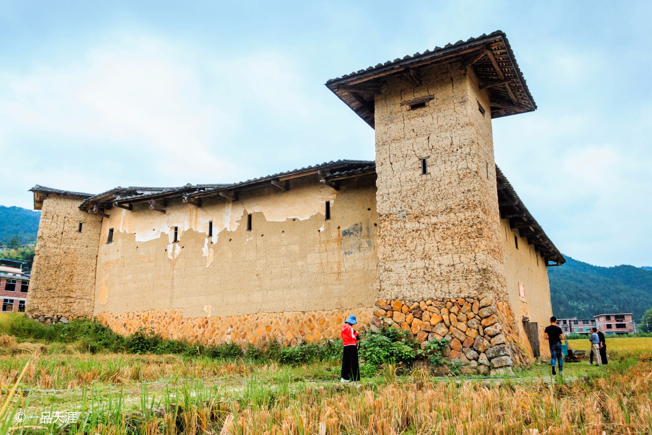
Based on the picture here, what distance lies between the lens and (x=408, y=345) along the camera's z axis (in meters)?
10.0

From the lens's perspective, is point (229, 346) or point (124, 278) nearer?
point (229, 346)

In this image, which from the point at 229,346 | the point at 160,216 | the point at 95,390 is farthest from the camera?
the point at 160,216

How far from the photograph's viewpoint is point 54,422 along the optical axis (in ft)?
13.7

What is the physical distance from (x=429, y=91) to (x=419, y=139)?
1.27 metres

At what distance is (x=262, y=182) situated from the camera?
14.4 m

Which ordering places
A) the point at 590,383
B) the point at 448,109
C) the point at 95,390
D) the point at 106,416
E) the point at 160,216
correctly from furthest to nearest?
the point at 160,216
the point at 448,109
the point at 590,383
the point at 95,390
the point at 106,416

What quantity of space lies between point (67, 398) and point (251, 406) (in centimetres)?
214

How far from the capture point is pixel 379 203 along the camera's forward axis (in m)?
11.6

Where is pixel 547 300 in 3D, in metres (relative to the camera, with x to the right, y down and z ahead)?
(9.65, 3.62, 20.50)

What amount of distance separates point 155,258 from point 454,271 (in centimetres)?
1132

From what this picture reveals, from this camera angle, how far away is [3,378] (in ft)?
21.1

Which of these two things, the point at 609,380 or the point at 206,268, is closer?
the point at 609,380

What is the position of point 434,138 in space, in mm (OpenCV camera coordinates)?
(2607, -1890, 11320)

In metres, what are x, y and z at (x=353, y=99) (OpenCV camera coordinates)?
(0.77, -3.25, 12.98)

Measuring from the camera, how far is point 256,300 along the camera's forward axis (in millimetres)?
14383

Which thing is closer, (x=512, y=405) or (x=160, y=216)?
(x=512, y=405)

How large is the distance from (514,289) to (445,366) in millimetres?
5654

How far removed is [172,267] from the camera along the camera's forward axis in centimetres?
1658

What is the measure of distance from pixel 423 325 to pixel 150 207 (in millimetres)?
11208

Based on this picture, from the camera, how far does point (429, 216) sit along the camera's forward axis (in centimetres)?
1090

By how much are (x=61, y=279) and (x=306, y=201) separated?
10.8m

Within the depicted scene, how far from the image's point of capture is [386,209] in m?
11.5
